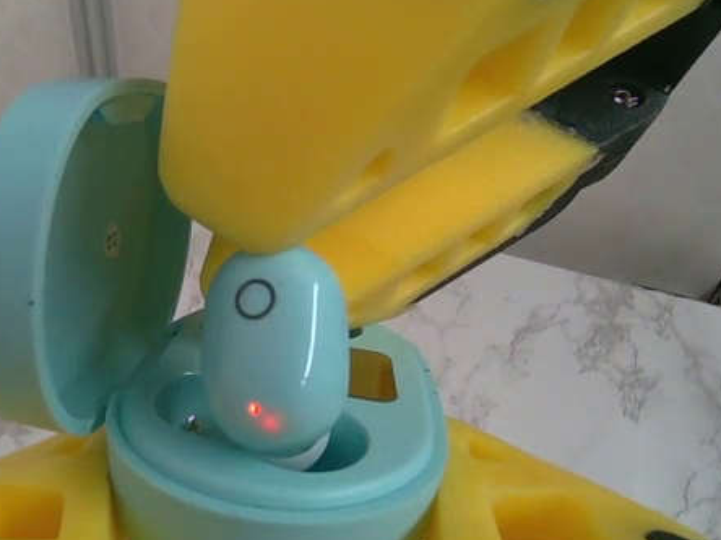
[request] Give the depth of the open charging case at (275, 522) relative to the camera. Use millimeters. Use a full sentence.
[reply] The depth of the open charging case at (275, 522) is 63 mm.
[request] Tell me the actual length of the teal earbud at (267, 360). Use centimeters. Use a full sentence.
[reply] Taking its longest dimension, the teal earbud at (267, 360) measures about 2.2 cm.
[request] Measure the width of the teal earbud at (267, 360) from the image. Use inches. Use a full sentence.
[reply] The true width of the teal earbud at (267, 360) is 0.6 in.
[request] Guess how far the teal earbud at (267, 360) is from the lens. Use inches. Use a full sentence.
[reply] The distance between the lens and the teal earbud at (267, 360) is 2.5 in.
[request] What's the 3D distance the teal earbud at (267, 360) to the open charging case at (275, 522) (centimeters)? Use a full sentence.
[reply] The Euclidean distance from the teal earbud at (267, 360) to the open charging case at (275, 522) measures 1.6 cm.
